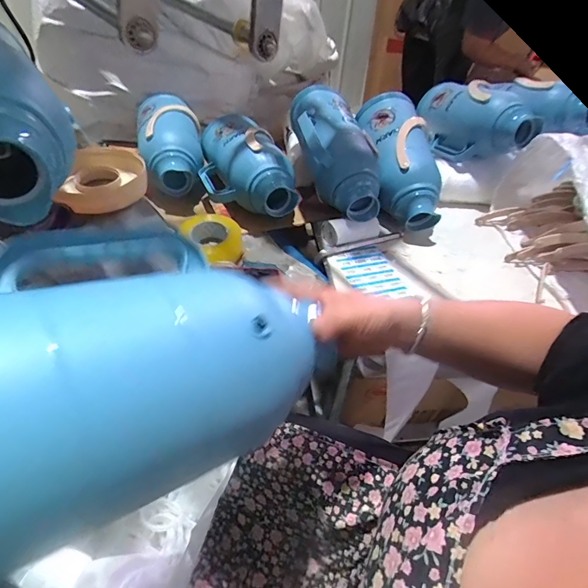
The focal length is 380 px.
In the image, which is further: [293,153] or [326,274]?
[293,153]

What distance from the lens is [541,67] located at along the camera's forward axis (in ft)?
4.673

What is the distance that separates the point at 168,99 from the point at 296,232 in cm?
51.1

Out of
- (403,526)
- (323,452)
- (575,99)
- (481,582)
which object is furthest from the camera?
(575,99)

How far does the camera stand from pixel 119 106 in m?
1.051

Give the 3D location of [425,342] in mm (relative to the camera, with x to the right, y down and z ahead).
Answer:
(137, 50, 393)

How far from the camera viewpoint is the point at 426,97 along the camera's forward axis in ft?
3.155

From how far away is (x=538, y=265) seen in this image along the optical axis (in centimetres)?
78.9

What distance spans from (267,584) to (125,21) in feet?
2.001

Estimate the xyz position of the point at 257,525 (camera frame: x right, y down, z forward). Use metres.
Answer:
(-0.050, 0.317, 0.516)

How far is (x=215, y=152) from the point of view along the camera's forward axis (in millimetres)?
887

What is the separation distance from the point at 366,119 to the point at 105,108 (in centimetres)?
73.4

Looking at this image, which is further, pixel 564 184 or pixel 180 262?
pixel 564 184

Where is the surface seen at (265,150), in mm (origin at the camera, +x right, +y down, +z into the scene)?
(-60, -301, 794)

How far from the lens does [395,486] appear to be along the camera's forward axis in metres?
0.312

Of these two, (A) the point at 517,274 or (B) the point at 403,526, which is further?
(A) the point at 517,274

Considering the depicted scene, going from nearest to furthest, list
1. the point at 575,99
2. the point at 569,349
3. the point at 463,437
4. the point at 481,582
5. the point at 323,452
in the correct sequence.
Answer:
1. the point at 481,582
2. the point at 463,437
3. the point at 569,349
4. the point at 323,452
5. the point at 575,99

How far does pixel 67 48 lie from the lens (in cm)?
100.7

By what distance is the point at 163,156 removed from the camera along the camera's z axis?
855 millimetres

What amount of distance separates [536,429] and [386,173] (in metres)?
0.650

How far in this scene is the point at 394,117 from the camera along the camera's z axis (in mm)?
873

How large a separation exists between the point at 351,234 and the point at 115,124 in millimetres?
796

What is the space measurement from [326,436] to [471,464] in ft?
0.883
